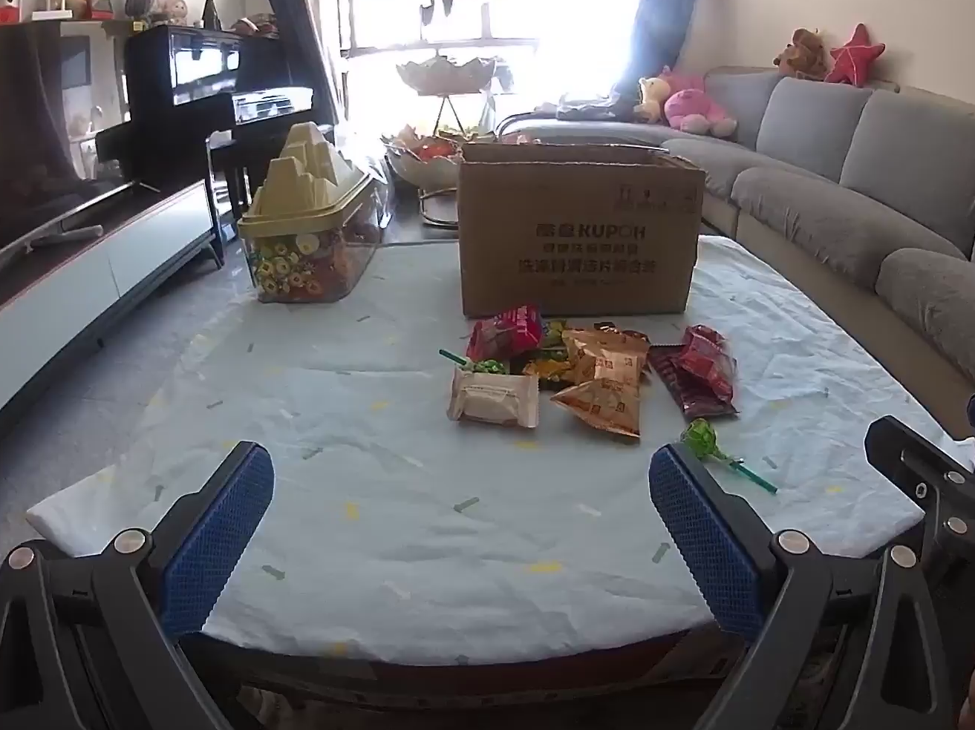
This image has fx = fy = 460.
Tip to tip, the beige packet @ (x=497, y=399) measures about 5.9 centimeters.
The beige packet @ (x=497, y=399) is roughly 3.3 centimeters across.
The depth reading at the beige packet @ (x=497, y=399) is 30.1 centimeters.
